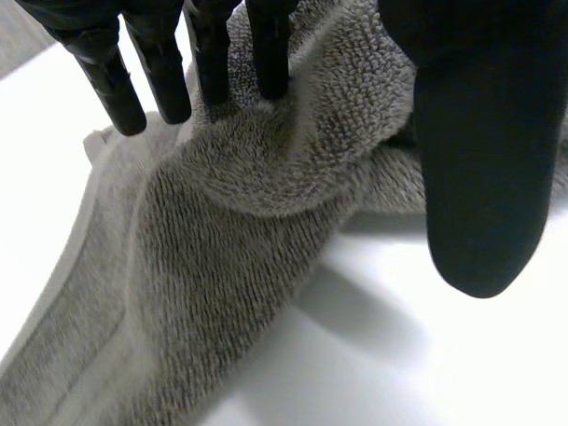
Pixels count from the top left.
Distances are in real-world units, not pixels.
Between the spot at pixel (58, 89) and the spot at pixel (56, 235), the distance is 30.7 centimetres.
Along the camera's viewing axis, the spot at pixel (41, 236) is 31.3 centimetres out.
The spot at pixel (33, 75) lies at roughly 59.0 centimetres from the camera.
A string stretched from the spot at pixel (14, 205) to the spot at pixel (72, 88) would measure 21.9 centimetres.
The camera depth at the spot at pixel (14, 205) is 35.7 centimetres.
Of the two, the spot at pixel (56, 235) and the spot at pixel (72, 88), the one nearest the camera is the spot at pixel (56, 235).
Given the spot at pixel (11, 264) and the spot at pixel (58, 89), the farther one from the lens is the spot at pixel (58, 89).
